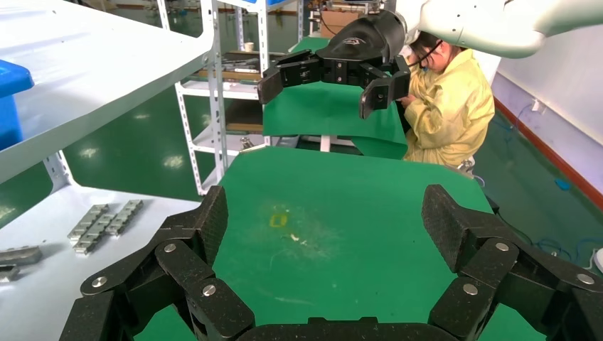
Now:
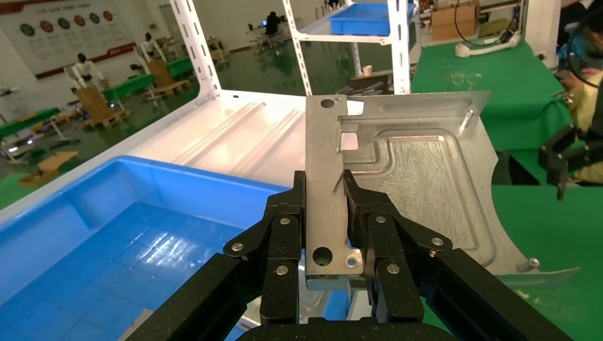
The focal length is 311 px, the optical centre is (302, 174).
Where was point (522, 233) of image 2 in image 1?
[288, 185]
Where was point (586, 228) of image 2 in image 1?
[337, 182]
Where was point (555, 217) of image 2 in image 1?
[319, 173]
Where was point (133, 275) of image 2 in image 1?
out of view
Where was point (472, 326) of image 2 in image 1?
on the gripper
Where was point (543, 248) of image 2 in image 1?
[299, 196]
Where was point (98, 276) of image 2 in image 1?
out of view
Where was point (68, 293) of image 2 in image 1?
out of view
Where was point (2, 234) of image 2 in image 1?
out of view
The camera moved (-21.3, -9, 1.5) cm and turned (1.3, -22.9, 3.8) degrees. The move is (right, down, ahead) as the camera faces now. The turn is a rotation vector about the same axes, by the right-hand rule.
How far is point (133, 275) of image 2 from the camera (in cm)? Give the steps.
In image 1: out of view, so can't triangulate
Depth by eye ≈ 42.8 cm
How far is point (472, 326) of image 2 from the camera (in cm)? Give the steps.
In image 1: it moves with the camera, so can't triangulate
Depth by eye ≈ 9.0 cm
